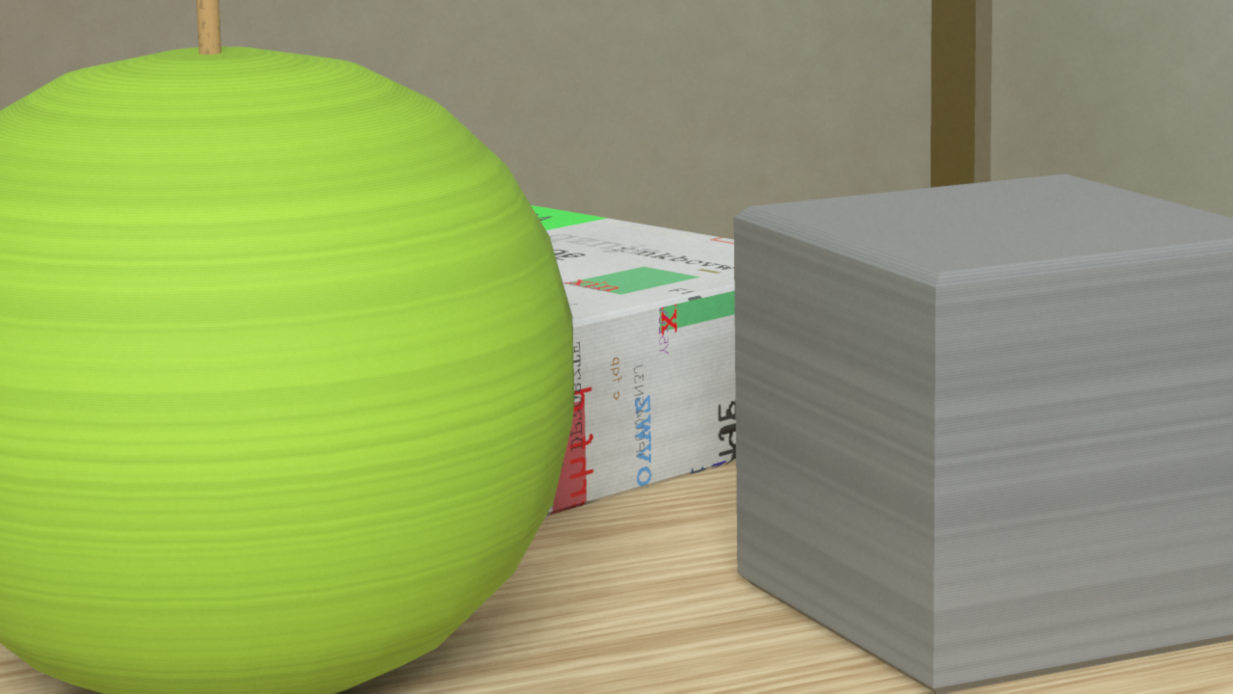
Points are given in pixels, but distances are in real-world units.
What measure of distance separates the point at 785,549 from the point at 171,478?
0.093 m

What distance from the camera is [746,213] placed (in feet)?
1.189

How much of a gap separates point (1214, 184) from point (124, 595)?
12.595ft

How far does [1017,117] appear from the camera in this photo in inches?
161.17

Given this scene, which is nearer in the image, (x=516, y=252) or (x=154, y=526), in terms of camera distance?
(x=154, y=526)

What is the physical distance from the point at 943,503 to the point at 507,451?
1.98 inches

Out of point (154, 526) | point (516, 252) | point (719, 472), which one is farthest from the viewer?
point (719, 472)

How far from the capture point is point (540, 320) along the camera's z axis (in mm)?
319

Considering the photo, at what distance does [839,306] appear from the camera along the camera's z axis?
1.120 ft

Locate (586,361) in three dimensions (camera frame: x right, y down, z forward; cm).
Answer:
(-0.4, 0.2, 40.6)

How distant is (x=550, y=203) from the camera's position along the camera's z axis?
4.334 metres

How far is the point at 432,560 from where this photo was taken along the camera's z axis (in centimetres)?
31.0

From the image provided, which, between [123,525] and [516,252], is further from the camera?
[516,252]

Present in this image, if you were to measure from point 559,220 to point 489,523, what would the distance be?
168 mm

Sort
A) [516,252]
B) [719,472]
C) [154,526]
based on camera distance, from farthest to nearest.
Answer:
1. [719,472]
2. [516,252]
3. [154,526]

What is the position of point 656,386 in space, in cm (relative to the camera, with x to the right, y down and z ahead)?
(0.6, 0.6, 41.7)

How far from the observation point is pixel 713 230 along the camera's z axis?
4266 mm

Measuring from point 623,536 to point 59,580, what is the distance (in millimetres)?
110

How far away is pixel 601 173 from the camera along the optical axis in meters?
4.299

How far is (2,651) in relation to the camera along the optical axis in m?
0.355

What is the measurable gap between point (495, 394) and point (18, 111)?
61 millimetres

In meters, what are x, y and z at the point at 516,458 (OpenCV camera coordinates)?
(-0.011, 0.012, 0.315)
